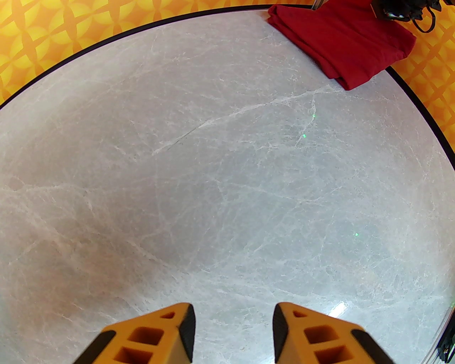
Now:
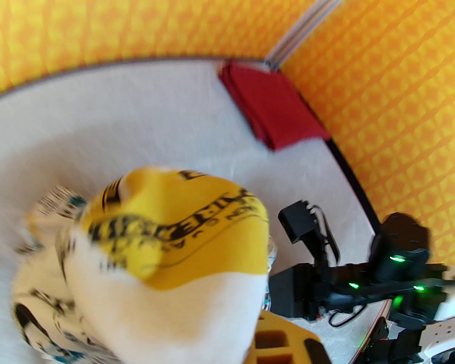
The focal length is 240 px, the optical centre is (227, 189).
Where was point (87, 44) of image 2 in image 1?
[119, 12]
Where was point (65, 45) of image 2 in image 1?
[94, 17]
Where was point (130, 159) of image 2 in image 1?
[194, 104]
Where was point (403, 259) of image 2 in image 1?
moved
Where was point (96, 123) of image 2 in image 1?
[147, 76]
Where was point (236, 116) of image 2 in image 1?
[303, 54]
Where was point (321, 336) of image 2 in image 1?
[424, 295]
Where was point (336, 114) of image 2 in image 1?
hidden
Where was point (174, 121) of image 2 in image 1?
[237, 63]
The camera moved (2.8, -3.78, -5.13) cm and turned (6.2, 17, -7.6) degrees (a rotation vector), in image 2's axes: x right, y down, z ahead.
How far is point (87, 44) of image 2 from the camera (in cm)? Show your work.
Match in image 1: (119, 12)
Lens distortion: too large to triangulate
Depth: about 29.1 cm
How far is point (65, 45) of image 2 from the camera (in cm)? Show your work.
Match in image 1: (94, 17)
Lens distortion: too large to triangulate
Depth: about 25.7 cm
